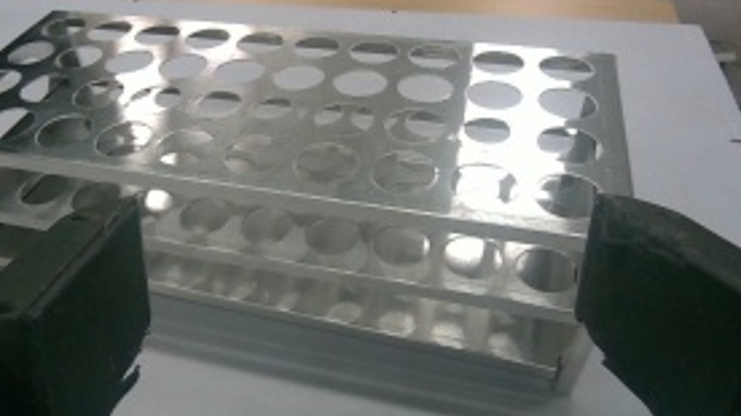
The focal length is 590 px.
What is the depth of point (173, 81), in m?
0.215
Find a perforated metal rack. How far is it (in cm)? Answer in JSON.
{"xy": [366, 175], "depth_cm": 17.2}
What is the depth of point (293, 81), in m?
0.213
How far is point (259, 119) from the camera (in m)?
0.194
